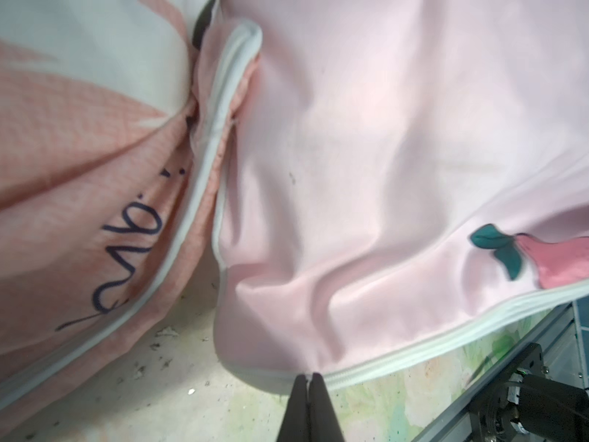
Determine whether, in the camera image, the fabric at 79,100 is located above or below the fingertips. In the camera image, the fabric at 79,100 is above the fingertips.
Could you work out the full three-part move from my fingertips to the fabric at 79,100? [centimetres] The fabric at 79,100 is 6.5 centimeters to the left, 8.6 centimeters up and 1.4 centimeters forward.
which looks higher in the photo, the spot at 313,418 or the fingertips In the photo, the fingertips appear higher than the spot at 313,418.
